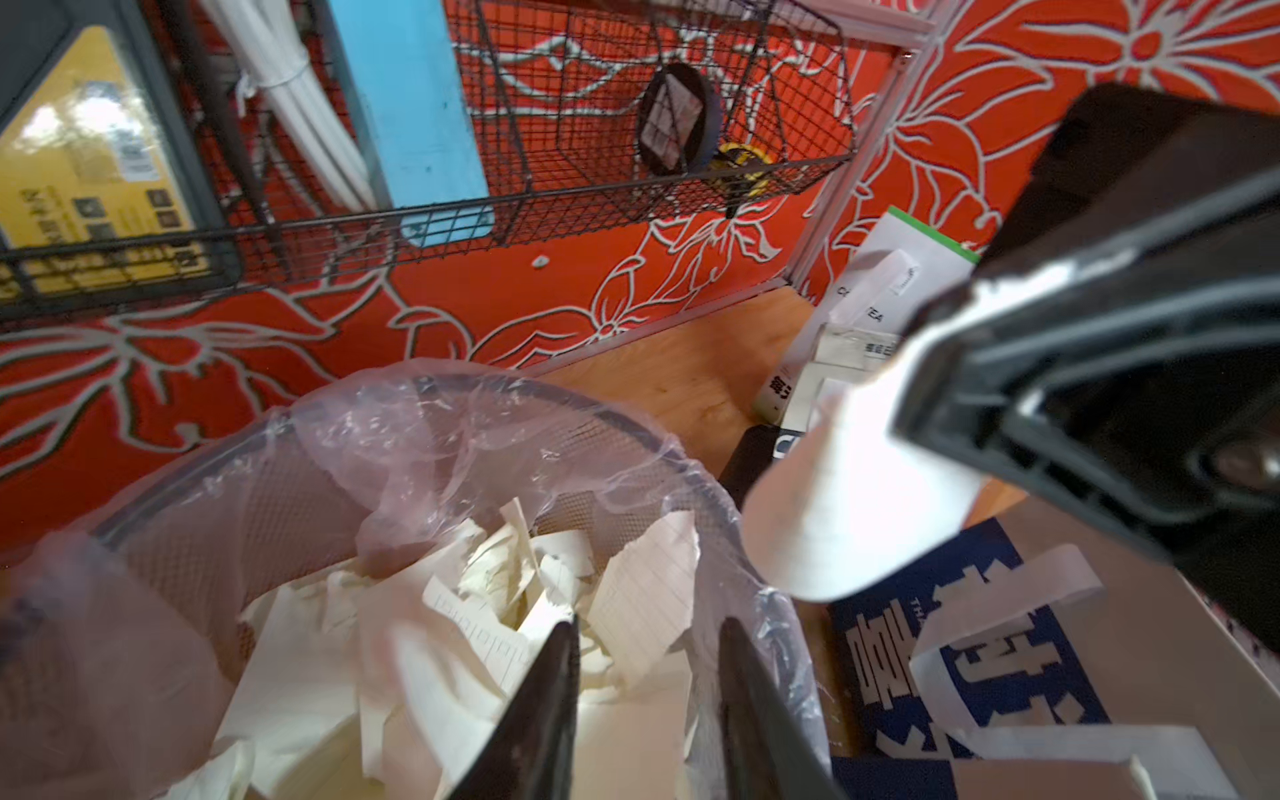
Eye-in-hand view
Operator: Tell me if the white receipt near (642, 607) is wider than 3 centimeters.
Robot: yep
